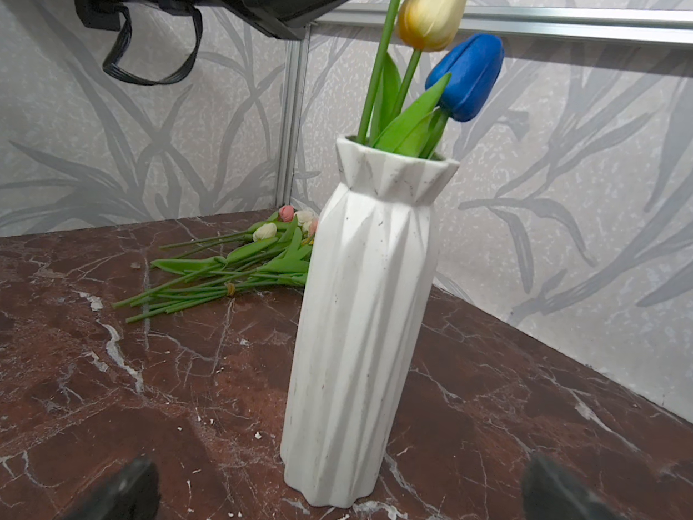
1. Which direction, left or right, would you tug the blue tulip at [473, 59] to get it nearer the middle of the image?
left
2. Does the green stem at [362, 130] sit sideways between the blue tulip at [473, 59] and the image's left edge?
yes
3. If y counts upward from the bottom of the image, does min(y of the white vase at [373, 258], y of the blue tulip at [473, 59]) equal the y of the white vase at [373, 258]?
yes
